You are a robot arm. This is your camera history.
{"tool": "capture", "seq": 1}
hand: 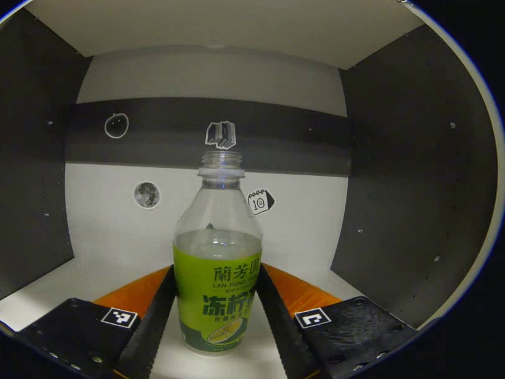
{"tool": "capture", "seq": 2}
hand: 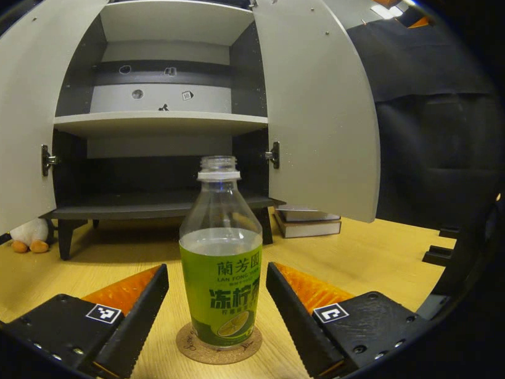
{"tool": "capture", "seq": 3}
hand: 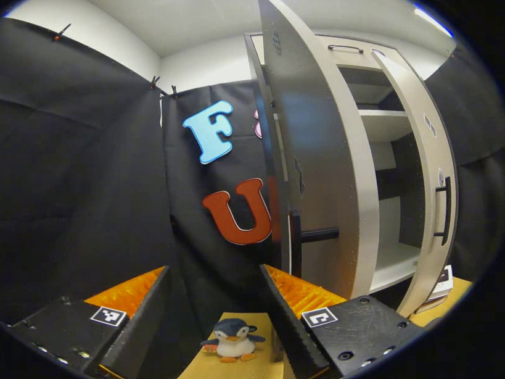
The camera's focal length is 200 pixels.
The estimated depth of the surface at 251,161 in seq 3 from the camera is 985 mm.
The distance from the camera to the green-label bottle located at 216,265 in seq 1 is 101 mm.
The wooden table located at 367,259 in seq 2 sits 401 mm from the camera.
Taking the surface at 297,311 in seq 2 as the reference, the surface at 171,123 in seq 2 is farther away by 296 mm.
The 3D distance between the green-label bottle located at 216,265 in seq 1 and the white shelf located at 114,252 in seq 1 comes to 266 mm.
